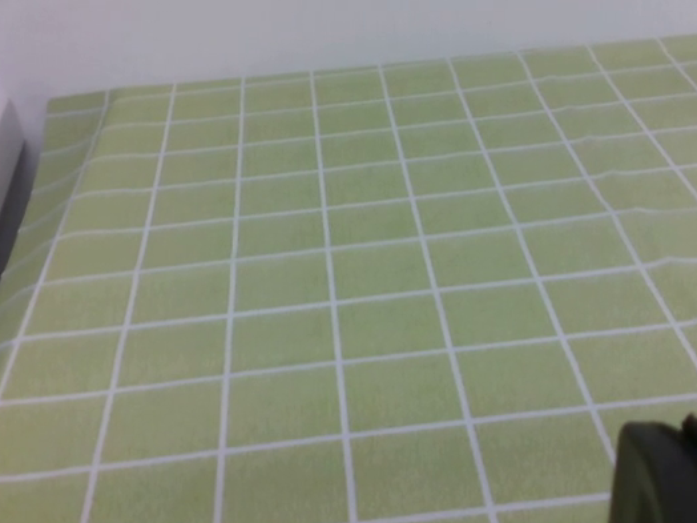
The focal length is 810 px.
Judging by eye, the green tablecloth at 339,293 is 357 mm from the camera.
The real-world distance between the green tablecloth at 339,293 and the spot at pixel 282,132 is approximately 160 mm.
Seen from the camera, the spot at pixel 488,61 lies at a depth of 528 mm.
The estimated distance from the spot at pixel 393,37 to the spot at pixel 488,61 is 69 mm.
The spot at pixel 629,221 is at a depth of 371 mm.
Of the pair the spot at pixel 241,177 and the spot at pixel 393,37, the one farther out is the spot at pixel 393,37.
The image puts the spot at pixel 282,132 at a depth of 483 mm.
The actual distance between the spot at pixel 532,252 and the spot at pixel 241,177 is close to 171 mm.
